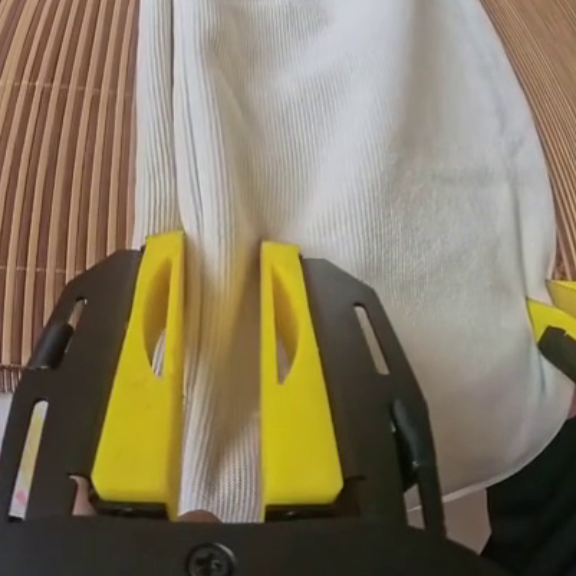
point (546,117) depth estimate (meters) = 0.336
point (530,71) depth estimate (meters) = 0.356
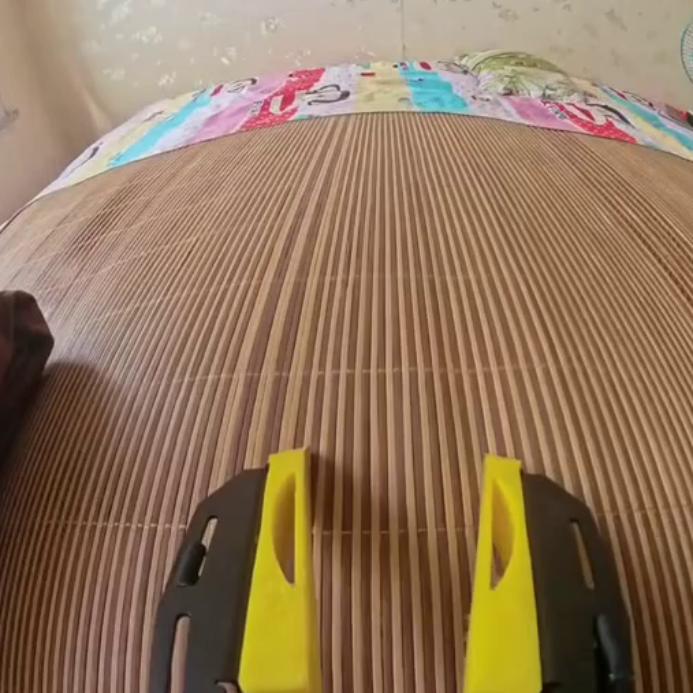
point (334,149) depth estimate (meters) = 0.524
point (178,438) depth estimate (meters) = 0.209
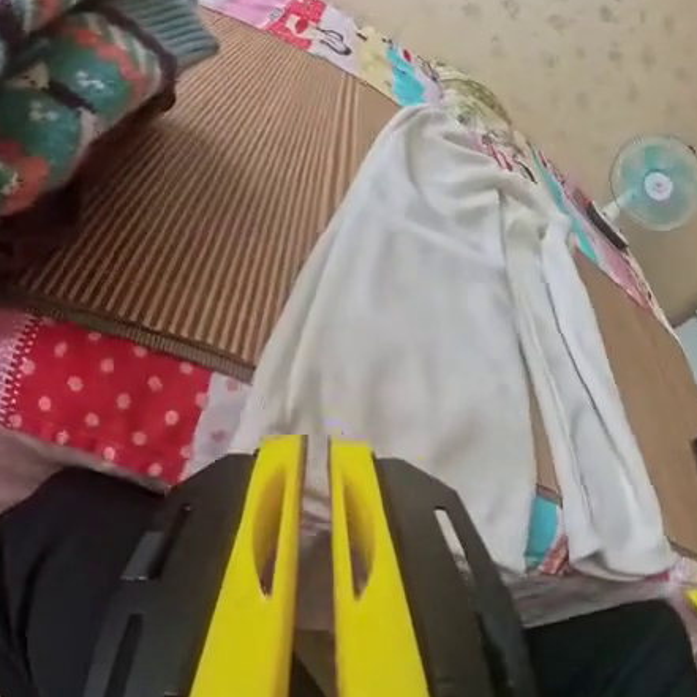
point (168,357) depth estimate (meters) = 0.276
point (677,357) depth estimate (meters) = 1.263
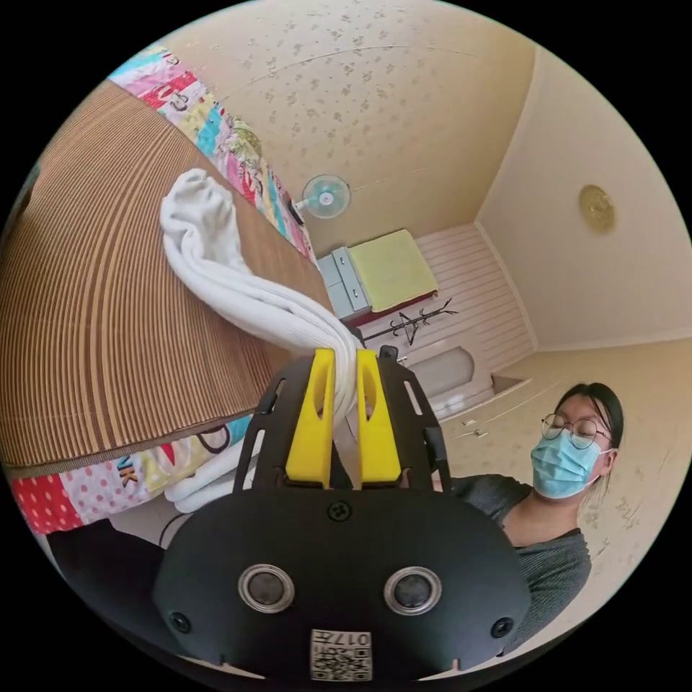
point (362,266) depth estimate (meters) = 2.572
point (413,203) depth estimate (meters) = 2.027
